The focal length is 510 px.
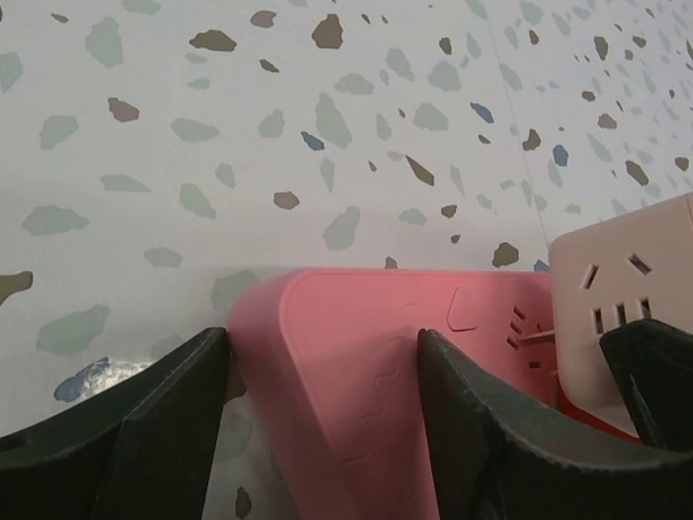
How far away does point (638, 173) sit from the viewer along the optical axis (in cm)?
32.3

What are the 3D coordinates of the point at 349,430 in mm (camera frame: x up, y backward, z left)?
(-43, -128, -1)

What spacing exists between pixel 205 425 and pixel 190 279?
0.202 ft

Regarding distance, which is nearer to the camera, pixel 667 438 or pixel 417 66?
pixel 667 438

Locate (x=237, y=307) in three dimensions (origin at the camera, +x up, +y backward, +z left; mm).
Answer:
(-14, -152, 32)

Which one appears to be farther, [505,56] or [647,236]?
[505,56]

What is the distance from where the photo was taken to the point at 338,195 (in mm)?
209

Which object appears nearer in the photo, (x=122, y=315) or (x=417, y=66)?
(x=122, y=315)

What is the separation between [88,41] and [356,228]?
0.394ft

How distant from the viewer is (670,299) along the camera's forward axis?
0.128 metres

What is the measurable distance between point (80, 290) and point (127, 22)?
0.106 m

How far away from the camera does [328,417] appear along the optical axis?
4.96 inches

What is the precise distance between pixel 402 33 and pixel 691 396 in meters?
0.216

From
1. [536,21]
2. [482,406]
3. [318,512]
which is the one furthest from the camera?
[536,21]

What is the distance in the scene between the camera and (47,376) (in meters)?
0.143

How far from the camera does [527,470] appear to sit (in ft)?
0.204

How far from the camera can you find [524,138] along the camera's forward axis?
0.281m

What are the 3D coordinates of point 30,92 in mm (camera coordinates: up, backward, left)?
(55, -167, 104)

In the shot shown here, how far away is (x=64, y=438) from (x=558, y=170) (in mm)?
275

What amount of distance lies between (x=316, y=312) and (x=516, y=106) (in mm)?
212

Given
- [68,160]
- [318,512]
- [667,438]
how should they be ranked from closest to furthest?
[667,438] → [318,512] → [68,160]

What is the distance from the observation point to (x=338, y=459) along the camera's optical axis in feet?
0.409

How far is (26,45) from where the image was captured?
0.171 m
